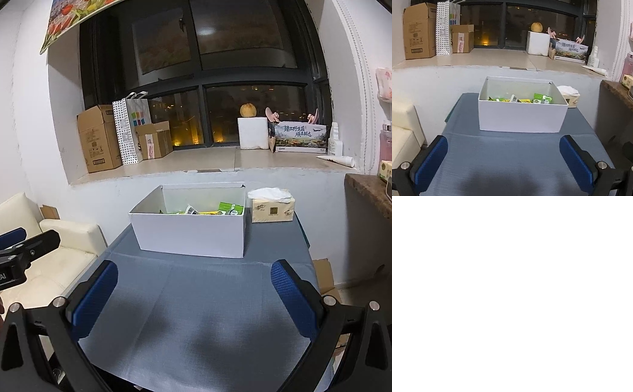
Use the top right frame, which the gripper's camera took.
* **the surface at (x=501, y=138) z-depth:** 42.6 centimetres.
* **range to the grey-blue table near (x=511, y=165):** 34.1 centimetres.
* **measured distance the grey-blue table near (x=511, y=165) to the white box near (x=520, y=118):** 14.9 centimetres.
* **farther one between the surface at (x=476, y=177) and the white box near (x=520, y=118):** The white box near (x=520, y=118).
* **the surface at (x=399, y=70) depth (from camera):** 60.7 centimetres.
